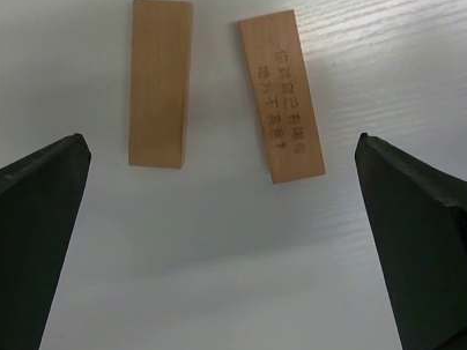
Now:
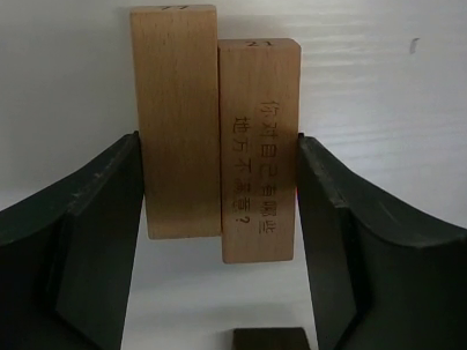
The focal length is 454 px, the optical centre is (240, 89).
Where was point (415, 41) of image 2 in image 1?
hidden
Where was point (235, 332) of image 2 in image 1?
out of view
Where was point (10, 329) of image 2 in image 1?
on the gripper
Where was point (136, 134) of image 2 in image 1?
on the gripper
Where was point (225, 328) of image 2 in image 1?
out of view
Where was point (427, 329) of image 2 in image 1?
on the gripper
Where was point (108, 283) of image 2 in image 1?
on the gripper
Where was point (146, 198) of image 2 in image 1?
on the gripper
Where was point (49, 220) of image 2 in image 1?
on the gripper
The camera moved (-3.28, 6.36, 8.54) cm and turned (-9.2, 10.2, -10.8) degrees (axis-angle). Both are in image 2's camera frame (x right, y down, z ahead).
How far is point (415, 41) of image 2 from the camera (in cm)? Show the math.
Same point in image 1: hidden, so can't triangulate
Depth by eye ≈ 15.3 cm
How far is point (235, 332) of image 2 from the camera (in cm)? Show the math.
Same point in image 1: out of view, so can't triangulate
Depth by eye ≈ 17.9 cm
